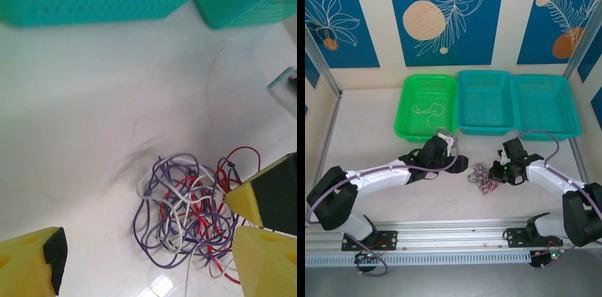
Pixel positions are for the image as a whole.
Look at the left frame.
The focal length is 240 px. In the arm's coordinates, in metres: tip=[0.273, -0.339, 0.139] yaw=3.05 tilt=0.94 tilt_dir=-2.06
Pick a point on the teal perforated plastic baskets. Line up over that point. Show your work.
Teal perforated plastic baskets: pixel (89, 10)
Going straight down, the gripper lands at: (79, 244)
Offset right in the picture ≈ -0.020 m (as if seen from straight overhead; perspective puts the point's pixel right of the landing spot)
Offset up in the picture ≈ 0.199 m
Picture right, in the arm's axes = (cos(yaw), sin(yaw)) = (cos(3.05), sin(3.05)) = (-0.996, 0.091)
Picture up, in the arm's axes = (-sin(yaw), cos(yaw)) = (-0.091, -0.996)
Move = offset right × picture right + offset up × picture up = -0.020 × (-0.996, 0.091) + 0.199 × (-0.091, -0.996) = (0.002, -0.200) m
New position = tip + move = (0.273, -0.339) + (0.002, -0.200) = (0.275, -0.539) m
Distance to move = √(0.002² + (-0.200)²) = 0.200 m
Lined up already (within 0.02 m)? 0.200 ≥ 0.02, so no
